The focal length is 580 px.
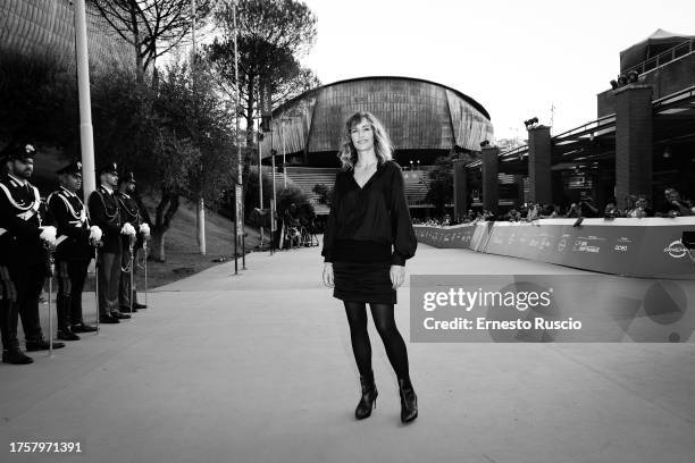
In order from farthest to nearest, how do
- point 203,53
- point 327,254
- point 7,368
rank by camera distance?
point 203,53 > point 7,368 > point 327,254

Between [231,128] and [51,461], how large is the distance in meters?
16.3

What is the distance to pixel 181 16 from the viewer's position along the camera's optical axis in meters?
25.7

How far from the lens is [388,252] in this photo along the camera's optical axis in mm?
3695

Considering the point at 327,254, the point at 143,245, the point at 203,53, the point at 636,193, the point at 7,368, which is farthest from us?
the point at 203,53

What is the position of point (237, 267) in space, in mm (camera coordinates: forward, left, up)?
(16297, 3094, -1010)

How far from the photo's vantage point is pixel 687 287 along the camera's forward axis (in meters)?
9.41

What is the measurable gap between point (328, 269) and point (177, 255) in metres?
19.0

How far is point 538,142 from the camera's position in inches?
1237

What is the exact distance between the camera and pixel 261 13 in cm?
3384

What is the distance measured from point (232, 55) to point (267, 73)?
2284 millimetres

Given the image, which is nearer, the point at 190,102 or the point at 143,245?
the point at 143,245

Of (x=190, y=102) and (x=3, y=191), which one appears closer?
(x=3, y=191)

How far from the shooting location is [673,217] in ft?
35.0

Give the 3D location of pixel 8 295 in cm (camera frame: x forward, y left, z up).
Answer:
(526, 309, -58)

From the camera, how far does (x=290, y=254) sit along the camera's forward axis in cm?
2383

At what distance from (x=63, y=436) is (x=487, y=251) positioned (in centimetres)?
1814

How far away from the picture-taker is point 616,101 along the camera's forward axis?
2348 cm

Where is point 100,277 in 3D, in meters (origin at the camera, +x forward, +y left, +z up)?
(7.48, 3.20, -0.60)

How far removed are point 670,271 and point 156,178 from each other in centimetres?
1329

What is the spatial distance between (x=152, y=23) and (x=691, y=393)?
26120 mm

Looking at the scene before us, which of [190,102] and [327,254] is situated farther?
[190,102]

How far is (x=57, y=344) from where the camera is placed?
5.96 metres
